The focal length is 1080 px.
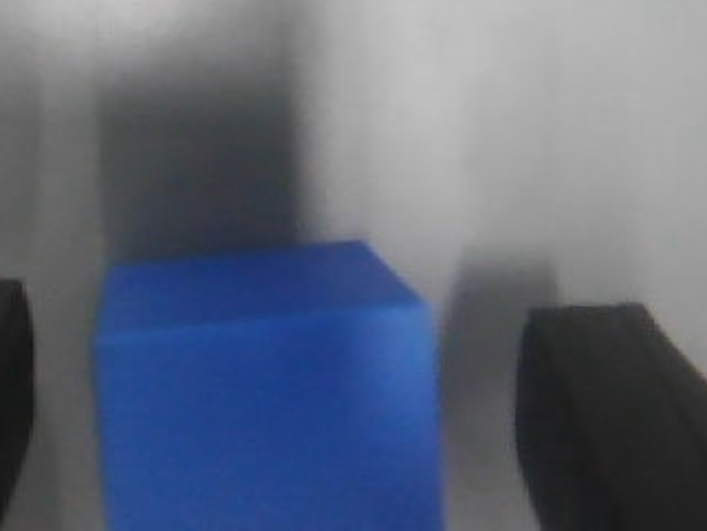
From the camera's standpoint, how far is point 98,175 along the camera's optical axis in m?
0.13

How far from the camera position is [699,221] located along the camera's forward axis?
0.489 feet

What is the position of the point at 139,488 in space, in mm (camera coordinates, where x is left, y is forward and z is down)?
(21, 112, 22)

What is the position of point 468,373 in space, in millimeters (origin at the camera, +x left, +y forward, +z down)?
(-15, 147, 14)

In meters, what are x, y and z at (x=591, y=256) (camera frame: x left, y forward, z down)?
(-0.031, 0.146, -0.001)

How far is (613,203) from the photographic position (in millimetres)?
146

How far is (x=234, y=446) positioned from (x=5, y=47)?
0.06 m

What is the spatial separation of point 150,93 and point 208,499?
0.05 meters

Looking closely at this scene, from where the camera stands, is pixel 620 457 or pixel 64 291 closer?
pixel 620 457

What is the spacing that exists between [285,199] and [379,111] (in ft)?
0.05

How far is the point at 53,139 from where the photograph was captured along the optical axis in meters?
0.13

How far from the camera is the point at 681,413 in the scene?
0.10 m

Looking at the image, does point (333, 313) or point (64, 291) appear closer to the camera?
point (333, 313)

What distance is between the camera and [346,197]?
13.9 centimetres

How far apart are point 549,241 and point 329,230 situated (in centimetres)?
2.9

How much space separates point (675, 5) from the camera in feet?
0.47

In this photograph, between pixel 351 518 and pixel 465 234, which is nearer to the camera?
pixel 351 518

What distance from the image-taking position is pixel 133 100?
0.13 metres

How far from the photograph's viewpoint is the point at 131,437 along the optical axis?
11.1 centimetres
